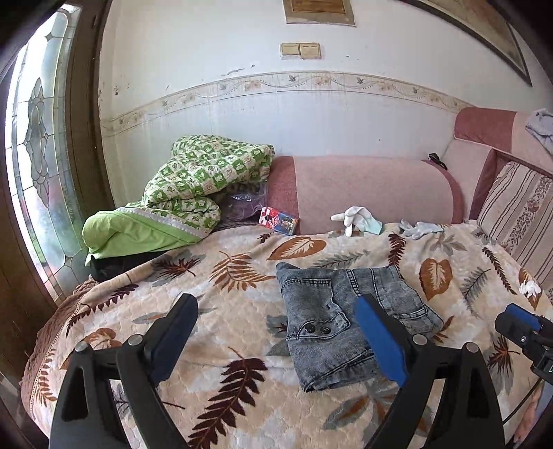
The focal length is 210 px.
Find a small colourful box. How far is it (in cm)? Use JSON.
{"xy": [271, 219], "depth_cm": 66.7}
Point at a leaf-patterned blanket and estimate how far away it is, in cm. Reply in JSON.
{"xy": [233, 392], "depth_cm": 22.5}
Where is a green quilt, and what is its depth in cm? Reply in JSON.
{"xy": [175, 214], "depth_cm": 54.3}
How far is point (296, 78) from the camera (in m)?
0.713
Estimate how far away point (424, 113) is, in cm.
71.3
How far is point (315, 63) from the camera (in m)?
0.672
